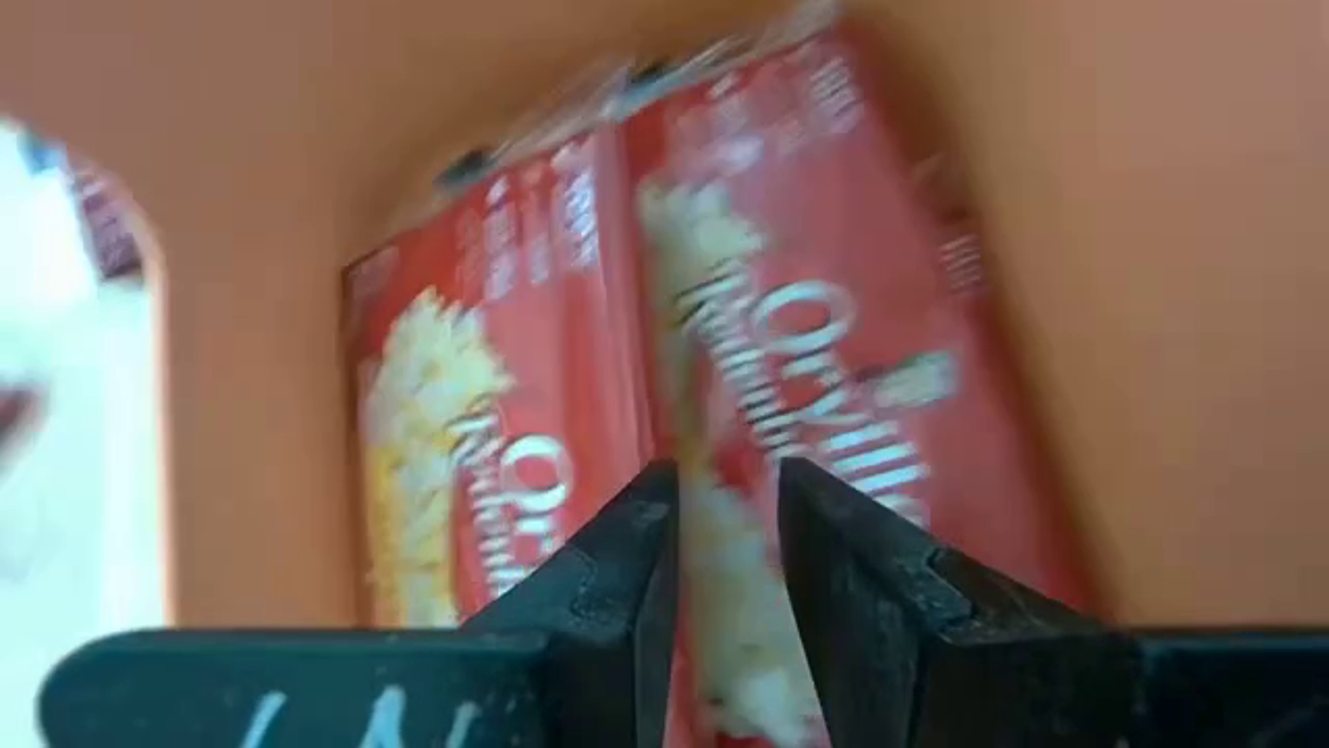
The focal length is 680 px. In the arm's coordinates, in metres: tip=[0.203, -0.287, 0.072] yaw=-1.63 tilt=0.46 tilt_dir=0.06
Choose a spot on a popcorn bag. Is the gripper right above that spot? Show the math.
Popcorn bag: pixel (831, 375)
Going straight down, the gripper lands at: (730, 491)
Error right in the picture ≈ 0.019 m
Error up in the picture ≈ 0.021 m
Picture right, in the arm's axes = (cos(yaw), sin(yaw)) = (cos(-1.63), sin(-1.63)) = (-0.059, -0.998)
Picture up, in the arm's axes = (-sin(yaw), cos(yaw)) = (0.998, -0.059)
Move = error right * picture right + error up * picture up = 0.019 * (-0.059, -0.998) + 0.021 * (0.998, -0.059) = (0.020, -0.020) m
Goal = tip + move = (0.203, -0.287) + (0.020, -0.020) = (0.223, -0.307) m
Distance to move = sqrt(0.020^2 + (-0.020)^2) = 0.028 m
Lined up (within 0.02 m)? 0.028 >= 0.02, so no
